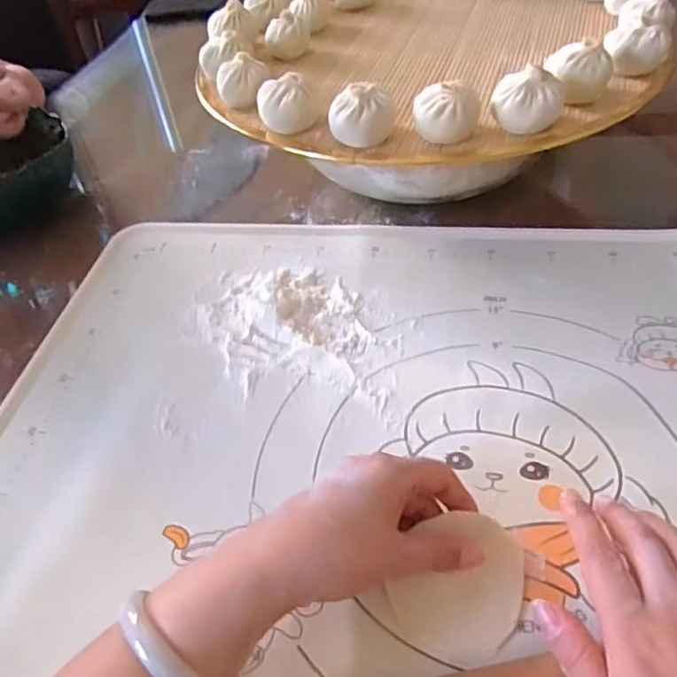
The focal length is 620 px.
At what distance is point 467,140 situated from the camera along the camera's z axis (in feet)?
1.398

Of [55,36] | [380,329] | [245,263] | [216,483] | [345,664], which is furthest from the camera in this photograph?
[55,36]

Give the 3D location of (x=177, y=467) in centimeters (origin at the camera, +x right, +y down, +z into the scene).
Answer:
(-10.5, 8.4, 40.7)

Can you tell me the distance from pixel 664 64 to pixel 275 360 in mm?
363

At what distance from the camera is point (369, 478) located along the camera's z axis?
0.299m

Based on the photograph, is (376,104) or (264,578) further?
(376,104)

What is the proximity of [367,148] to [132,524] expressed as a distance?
0.291 metres

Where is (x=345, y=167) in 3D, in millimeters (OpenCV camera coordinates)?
(6, -147, 535)

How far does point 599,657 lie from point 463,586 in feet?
0.239

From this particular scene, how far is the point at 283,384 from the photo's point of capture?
1.462ft

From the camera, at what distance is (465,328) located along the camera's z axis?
0.473m

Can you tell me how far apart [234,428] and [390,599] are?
0.159 m

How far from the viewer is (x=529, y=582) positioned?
0.333m

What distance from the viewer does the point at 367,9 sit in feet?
1.985

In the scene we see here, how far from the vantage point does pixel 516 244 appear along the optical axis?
53.1 cm

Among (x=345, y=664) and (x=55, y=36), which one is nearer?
(x=345, y=664)

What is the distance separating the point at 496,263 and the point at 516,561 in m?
0.259

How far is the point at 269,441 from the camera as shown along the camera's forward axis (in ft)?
1.361

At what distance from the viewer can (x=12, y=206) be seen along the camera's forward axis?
0.576 meters

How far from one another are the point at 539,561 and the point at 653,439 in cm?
11.3

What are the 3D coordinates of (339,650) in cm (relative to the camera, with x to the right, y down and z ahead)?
(0.1, 15.9, 31.6)

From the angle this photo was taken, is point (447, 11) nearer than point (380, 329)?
No

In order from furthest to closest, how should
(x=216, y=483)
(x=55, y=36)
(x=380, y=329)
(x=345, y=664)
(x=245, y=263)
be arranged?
(x=55, y=36) → (x=245, y=263) → (x=380, y=329) → (x=216, y=483) → (x=345, y=664)
